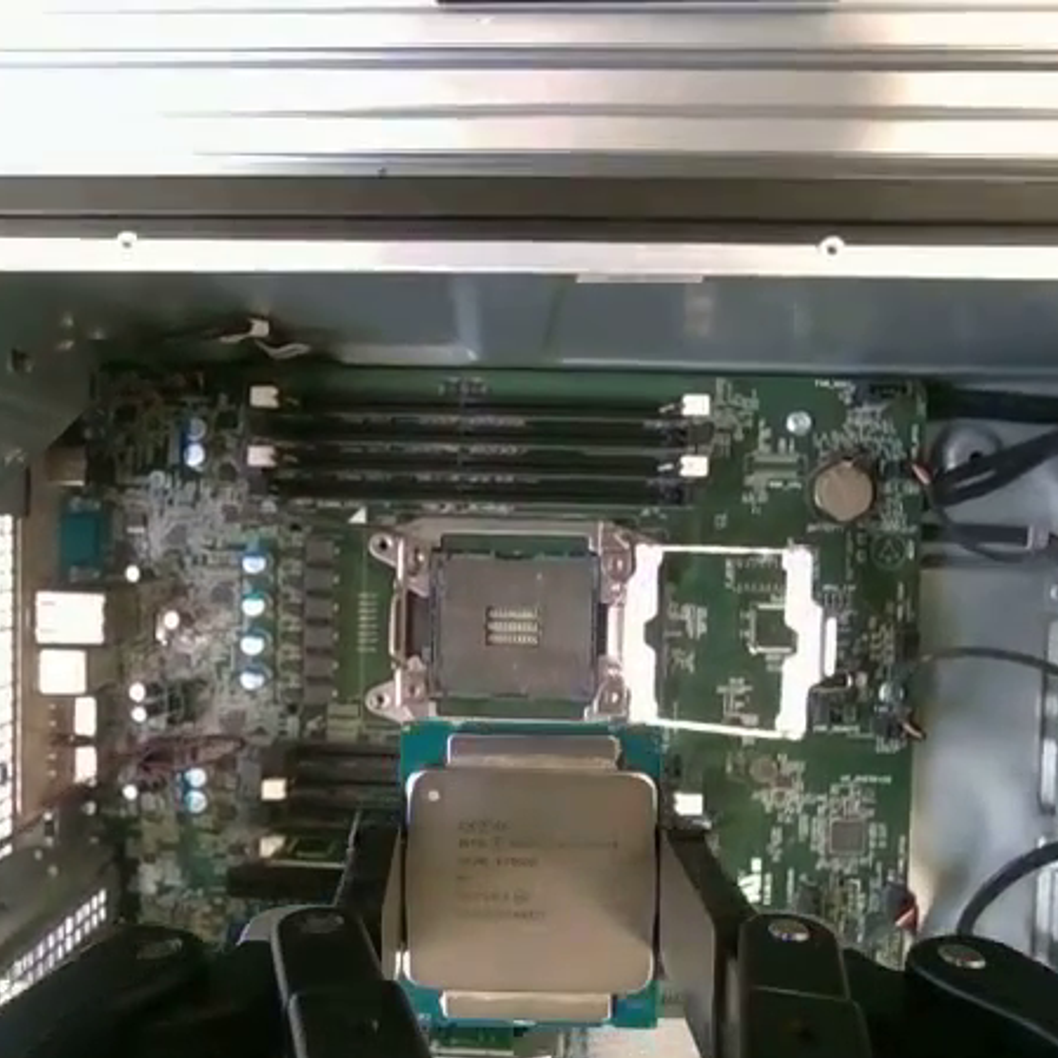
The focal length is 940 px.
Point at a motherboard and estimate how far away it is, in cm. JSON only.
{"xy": [349, 554], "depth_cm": 33.4}
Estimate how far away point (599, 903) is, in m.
0.159
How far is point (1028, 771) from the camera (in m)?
0.343
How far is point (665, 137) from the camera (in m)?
0.176
